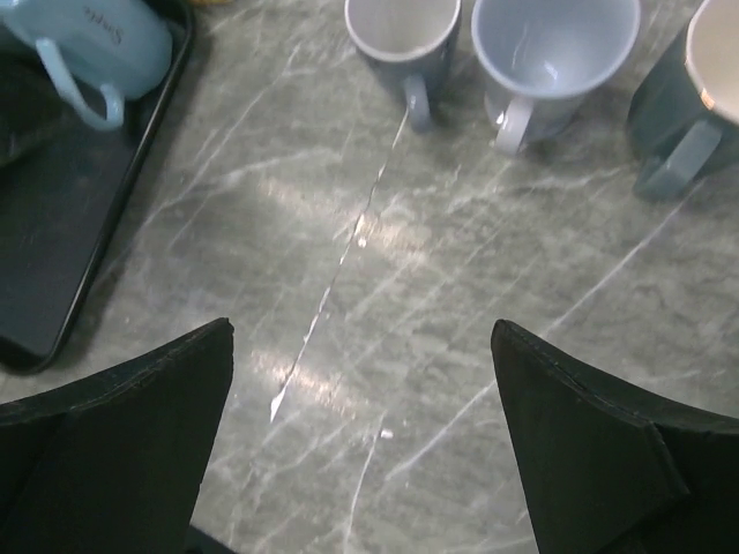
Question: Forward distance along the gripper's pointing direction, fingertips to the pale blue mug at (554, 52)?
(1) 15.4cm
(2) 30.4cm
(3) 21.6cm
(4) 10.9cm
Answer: (3) 21.6cm

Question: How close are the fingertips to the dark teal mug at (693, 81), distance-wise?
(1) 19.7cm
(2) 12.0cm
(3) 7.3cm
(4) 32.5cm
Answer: (1) 19.7cm

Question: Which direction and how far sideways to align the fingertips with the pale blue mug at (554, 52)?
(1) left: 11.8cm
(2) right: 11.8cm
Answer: (2) right: 11.8cm

